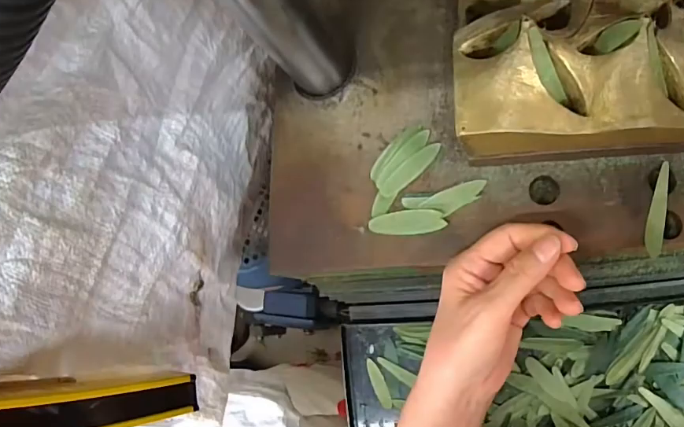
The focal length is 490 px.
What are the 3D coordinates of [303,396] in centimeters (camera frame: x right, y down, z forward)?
(-6.6, 24.5, 63.8)

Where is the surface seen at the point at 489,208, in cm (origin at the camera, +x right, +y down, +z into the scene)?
(10.1, -0.4, 32.0)

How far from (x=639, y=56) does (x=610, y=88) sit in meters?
0.027

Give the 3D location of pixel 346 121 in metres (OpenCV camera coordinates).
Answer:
(0.002, -0.071, 0.375)

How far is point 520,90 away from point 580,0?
0.257ft

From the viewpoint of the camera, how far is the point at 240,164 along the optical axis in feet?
1.567

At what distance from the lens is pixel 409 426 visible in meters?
0.295

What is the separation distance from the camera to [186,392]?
1.163ft

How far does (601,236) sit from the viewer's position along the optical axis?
0.284 meters

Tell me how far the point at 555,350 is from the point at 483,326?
0.192 m

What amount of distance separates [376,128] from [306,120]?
62 millimetres

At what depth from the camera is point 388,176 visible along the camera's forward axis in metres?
0.346

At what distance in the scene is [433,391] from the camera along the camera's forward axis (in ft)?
0.910

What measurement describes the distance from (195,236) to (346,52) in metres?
0.195

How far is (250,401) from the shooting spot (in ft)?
1.619

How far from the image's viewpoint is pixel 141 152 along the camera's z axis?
0.326 metres

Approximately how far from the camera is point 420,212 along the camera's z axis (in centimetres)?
33.1
